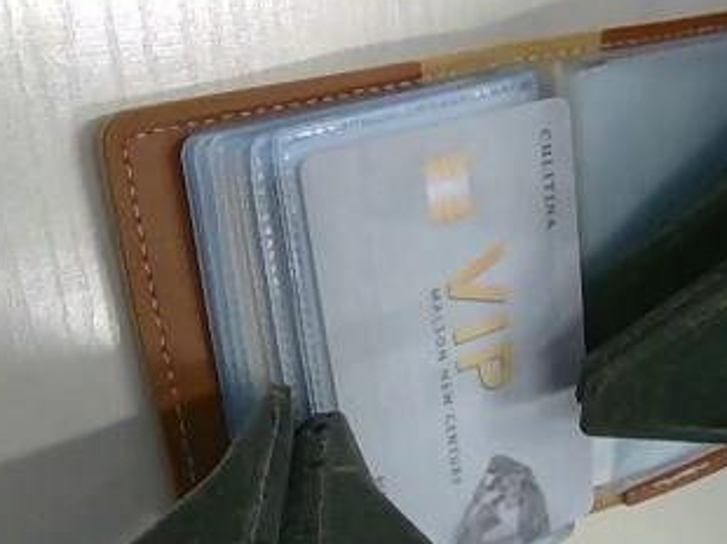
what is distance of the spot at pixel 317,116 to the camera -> 14.9 centimeters.
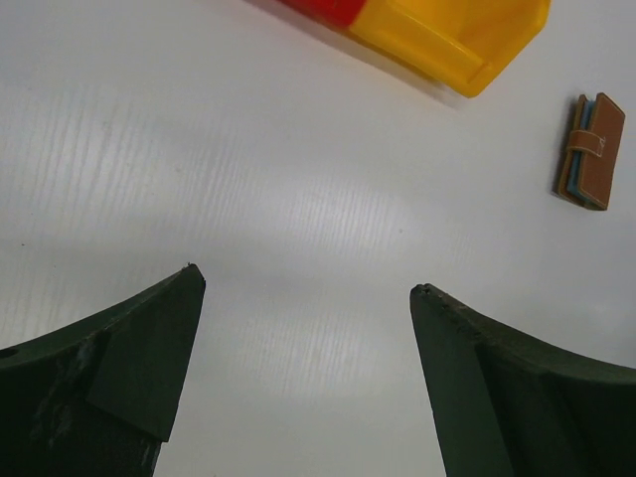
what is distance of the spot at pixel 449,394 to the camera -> 10.7 centimeters.
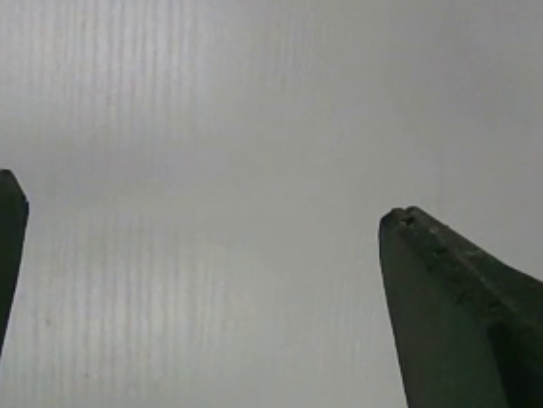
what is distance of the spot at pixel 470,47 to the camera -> 37.3 centimeters.
